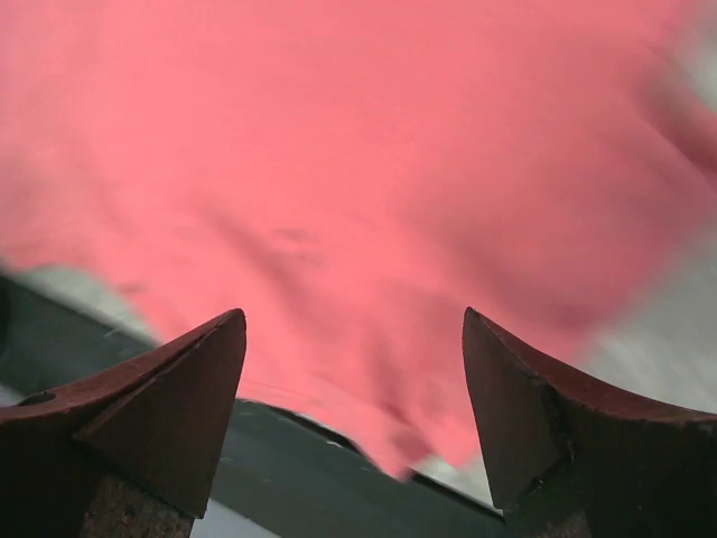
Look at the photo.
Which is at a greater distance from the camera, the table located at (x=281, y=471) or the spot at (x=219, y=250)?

the table located at (x=281, y=471)

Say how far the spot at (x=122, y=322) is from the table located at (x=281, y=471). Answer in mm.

around 158 mm

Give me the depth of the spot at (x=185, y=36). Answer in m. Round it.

around 0.22 m

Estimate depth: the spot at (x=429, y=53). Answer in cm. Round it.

around 19 cm

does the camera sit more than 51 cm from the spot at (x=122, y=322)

no

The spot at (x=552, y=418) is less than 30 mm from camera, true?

no

